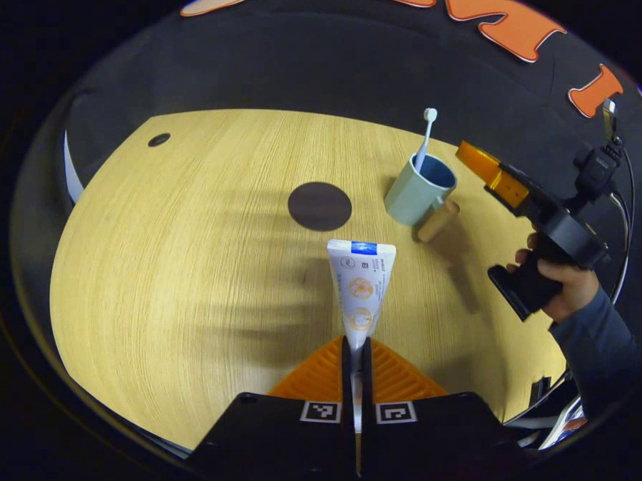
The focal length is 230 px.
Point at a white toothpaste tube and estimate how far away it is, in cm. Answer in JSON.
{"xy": [366, 283], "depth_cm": 12.7}
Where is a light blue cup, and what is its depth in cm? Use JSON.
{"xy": [420, 190], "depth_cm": 28.9}
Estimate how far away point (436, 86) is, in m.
0.38
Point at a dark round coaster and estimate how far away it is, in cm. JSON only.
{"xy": [318, 201], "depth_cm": 33.5}
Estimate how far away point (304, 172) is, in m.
0.36
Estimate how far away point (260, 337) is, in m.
0.22
